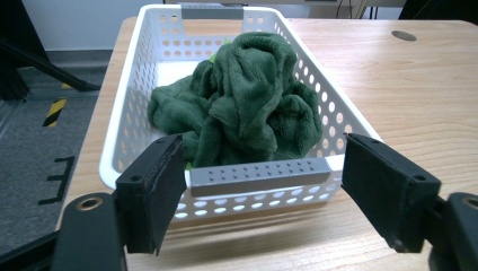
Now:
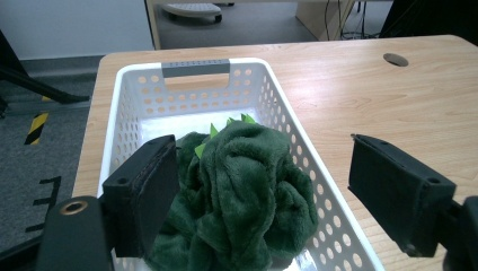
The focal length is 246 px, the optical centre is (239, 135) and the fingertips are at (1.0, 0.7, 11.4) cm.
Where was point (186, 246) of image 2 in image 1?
[197, 137]
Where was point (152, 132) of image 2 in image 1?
[168, 77]
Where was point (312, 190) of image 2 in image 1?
[317, 101]
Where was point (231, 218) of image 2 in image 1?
[241, 91]
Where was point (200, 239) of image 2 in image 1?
[210, 121]
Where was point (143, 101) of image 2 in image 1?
[162, 42]
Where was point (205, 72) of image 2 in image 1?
[221, 17]
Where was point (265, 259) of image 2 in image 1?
[270, 136]
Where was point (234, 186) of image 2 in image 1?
[245, 68]
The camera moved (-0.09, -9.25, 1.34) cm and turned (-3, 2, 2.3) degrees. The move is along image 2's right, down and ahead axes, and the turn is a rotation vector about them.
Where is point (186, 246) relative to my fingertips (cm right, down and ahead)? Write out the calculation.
Same point in image 1: (197, 137)
Lens distortion: small
With the camera's turn undone = (197, 137) rotated by (3, -2, -2.3) degrees = (188, 126)
Disparity in y = 126 - 246 = -120 px
Pixels from centre = 126 - 135 = -9 px
Depth = (focal length * move down - pixels from centre * move ahead) / disparity = (246 * (-9.25) - (-9) * 1.34) / (-120) = (-2275.5 - (-12.06)) / (-120) = -2263.44 / (-120) = 18.9 cm
Right of the camera = (x - centre x) * depth / focal length = (186 - 239) * 18.9 / 246 = -4.1 cm
Down from the camera = (y - centre y) * depth / focal length = (246 - 135) * 18.9 / 246 = 8.5 cm
Offset = (right, down, depth) - fingertips = (-4.1, 8.5, 18.9) - (1.0, 0.7, 11.4) = (-5.1, 7.8, 7.5) cm
Between the fingers? no
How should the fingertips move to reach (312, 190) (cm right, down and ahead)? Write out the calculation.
Same point in image 1: (317, 101)
Lens distortion: small
With the camera's turn undone = (317, 101) rotated by (3, -2, -2.3) degrees = (307, 85)
Disparity in y = 85 - 190 = -105 px
Pixels from centre = 85 - 135 = -50 px
Depth = (focal length * move down - pixels from centre * move ahead) / disparity = (246 * (-9.25) - (-50) * 1.34) / (-105) = (-2275.5 - (-67)) / (-105) = -2208.5 / (-105) = 21.0 cm
Right of the camera = (x - centre x) * depth / focal length = (312 - 239) * 21.0 / 246 = 6.2 cm
Down from the camera = (y - centre y) * depth / focal length = (190 - 135) * 21.0 / 246 = 4.7 cm
Offset = (right, down, depth) - fingertips = (6.2, 4.7, 21.0) - (1.0, 0.7, 11.4) = (5.2, 4.0, 9.6) cm
Between the fingers? no
